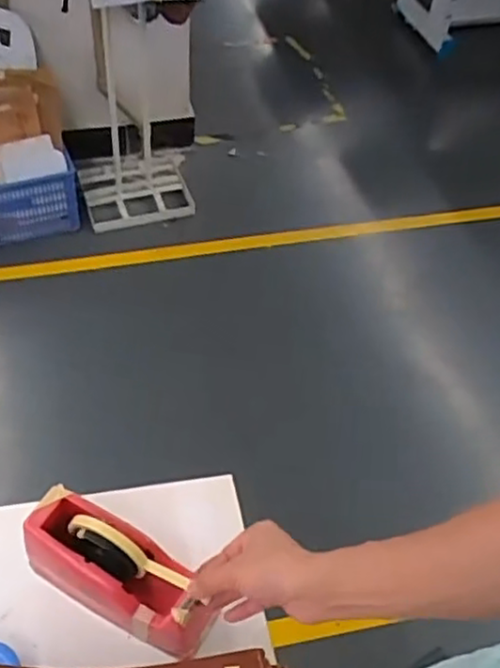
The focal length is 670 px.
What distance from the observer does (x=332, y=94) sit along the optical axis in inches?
99.71

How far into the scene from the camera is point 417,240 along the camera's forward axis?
2.162 metres

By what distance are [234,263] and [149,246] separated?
0.255m

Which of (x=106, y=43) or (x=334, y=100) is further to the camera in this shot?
(x=334, y=100)

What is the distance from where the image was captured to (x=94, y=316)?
2.005m

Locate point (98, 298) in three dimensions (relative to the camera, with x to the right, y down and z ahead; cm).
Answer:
(-44.9, -10.0, 198.3)

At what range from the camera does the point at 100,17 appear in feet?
5.514

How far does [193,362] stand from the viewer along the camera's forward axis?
2223mm

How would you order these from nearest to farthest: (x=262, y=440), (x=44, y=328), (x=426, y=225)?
(x=44, y=328) < (x=426, y=225) < (x=262, y=440)

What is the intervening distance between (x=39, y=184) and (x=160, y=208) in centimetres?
35.9

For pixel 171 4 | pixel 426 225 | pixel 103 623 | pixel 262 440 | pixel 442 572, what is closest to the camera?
pixel 442 572

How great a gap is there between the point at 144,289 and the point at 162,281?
0.058m

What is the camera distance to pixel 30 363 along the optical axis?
6.221ft

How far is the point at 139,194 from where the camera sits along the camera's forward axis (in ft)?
6.803

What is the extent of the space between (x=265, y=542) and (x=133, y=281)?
5.003ft

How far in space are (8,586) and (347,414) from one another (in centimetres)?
188.3

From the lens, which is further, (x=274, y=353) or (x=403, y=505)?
(x=403, y=505)

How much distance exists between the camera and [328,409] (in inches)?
95.53

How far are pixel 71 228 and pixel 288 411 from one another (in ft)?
3.164

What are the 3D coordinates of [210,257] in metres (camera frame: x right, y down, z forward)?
(-0.121, -0.218, 2.020)

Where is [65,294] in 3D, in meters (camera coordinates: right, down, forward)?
(-0.534, -0.109, 1.935)

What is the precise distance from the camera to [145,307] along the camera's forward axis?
6.773 ft

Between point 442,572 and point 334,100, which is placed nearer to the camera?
point 442,572
